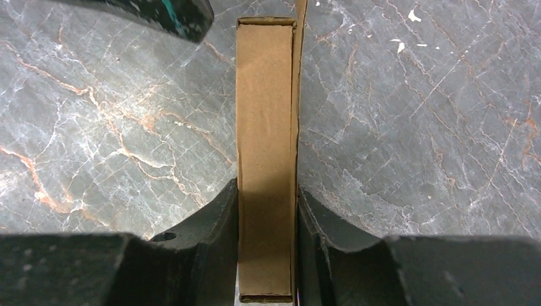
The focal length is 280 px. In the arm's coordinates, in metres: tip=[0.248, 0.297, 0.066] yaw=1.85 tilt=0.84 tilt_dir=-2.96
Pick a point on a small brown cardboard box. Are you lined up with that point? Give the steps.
Small brown cardboard box: at (269, 35)
Where the gripper would land if lowered vertically: (266, 184)
Error right in the image ≈ -0.002 m
Error up in the image ≈ 0.070 m
Image right, in the arm's axes = (cos(yaw), sin(yaw)) = (cos(1.85), sin(1.85)) = (-0.276, 0.961)
Image up, in the arm's axes = (-sin(yaw), cos(yaw)) = (-0.961, -0.276)
Move = error right × image right + error up × image up = -0.002 × (-0.276, 0.961) + 0.070 × (-0.961, -0.276) = (-0.067, -0.021) m
New position = tip + move = (0.248, 0.297) + (-0.067, -0.021) = (0.181, 0.276) m
Distance to move = √((-0.067)² + (-0.021)²) = 0.070 m
Lined up (within 0.02 m)? 0.070 ≥ 0.02, so no
